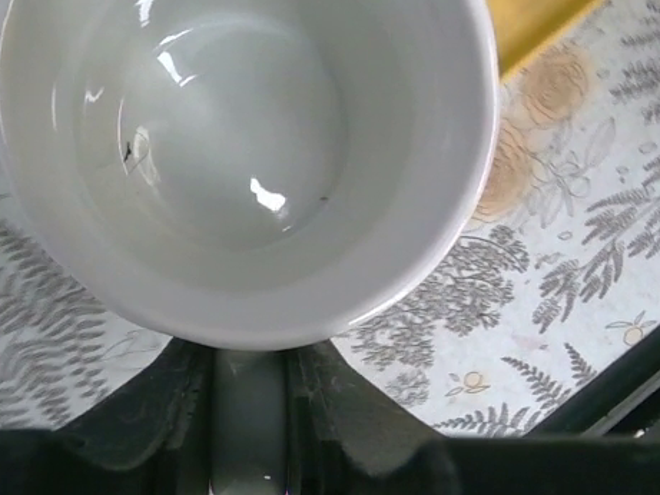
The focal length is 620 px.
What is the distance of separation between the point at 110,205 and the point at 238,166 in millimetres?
25

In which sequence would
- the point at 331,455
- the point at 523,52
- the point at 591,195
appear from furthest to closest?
1. the point at 591,195
2. the point at 523,52
3. the point at 331,455

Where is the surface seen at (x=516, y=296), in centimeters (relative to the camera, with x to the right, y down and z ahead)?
(7.7, 2.1, 26.8)

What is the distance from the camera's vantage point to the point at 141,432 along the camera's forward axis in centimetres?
7.2

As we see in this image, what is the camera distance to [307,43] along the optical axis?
0.391 feet

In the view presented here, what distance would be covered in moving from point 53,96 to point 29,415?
0.190 meters

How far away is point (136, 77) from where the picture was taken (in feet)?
0.360

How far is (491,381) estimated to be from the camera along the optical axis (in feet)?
0.903

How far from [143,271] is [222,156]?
0.089 feet

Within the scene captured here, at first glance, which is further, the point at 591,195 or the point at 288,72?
the point at 591,195

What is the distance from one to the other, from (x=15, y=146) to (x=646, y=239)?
0.256 metres

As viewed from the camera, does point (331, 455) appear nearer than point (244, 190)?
Yes

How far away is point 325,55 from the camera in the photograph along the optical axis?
12.0 centimetres

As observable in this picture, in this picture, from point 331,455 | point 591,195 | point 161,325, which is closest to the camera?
point 331,455

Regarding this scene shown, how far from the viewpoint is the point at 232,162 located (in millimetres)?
116

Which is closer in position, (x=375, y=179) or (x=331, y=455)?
(x=331, y=455)

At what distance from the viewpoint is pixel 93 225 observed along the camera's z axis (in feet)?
0.333

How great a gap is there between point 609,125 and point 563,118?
0.78 inches

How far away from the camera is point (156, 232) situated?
108 mm

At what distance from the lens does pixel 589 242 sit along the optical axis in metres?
0.268

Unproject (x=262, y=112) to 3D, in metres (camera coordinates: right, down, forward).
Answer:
(-0.013, -0.026, 0.118)

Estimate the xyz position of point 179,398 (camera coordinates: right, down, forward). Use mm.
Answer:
(-22, 22, 87)
